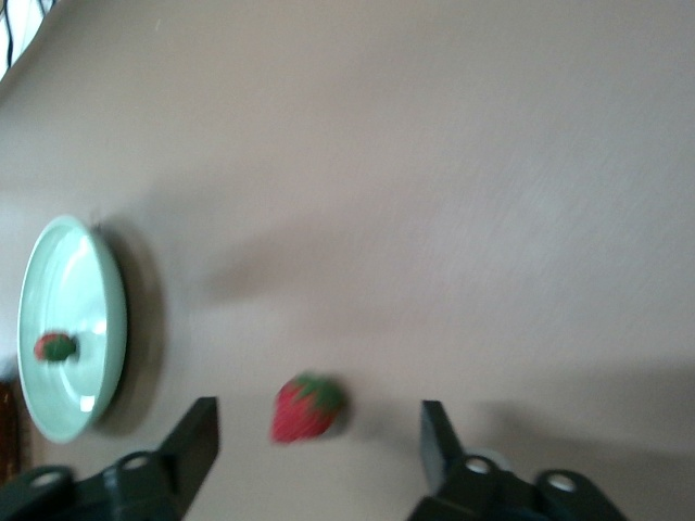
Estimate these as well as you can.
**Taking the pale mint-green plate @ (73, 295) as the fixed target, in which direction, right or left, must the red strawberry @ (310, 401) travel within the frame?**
left

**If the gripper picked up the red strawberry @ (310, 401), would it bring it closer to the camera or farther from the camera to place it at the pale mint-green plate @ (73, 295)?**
farther

